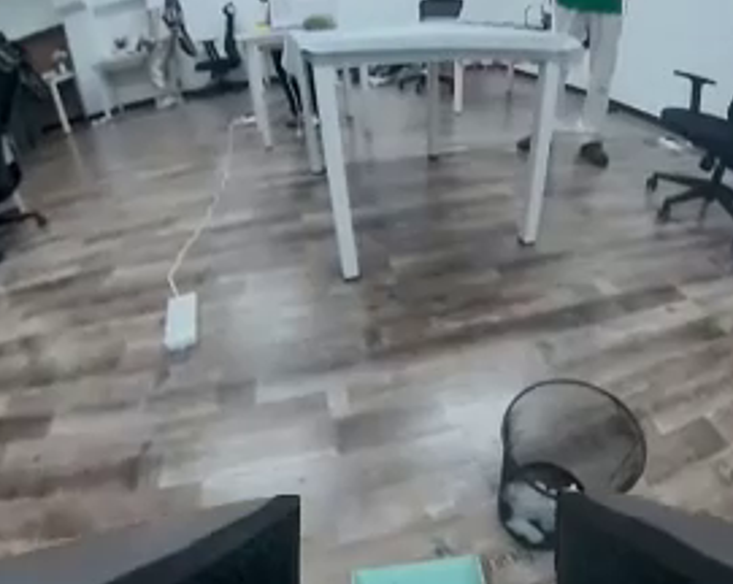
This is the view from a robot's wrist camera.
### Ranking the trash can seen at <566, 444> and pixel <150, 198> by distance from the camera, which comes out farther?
Pixel <150, 198>

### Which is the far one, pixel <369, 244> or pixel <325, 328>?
Pixel <369, 244>

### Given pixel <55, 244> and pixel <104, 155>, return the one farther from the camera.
Pixel <104, 155>

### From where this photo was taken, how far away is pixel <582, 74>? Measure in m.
3.83 meters

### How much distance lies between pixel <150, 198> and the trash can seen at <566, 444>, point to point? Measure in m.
2.41 meters

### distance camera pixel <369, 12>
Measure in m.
5.01 meters

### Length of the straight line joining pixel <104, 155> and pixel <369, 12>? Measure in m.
3.89 meters

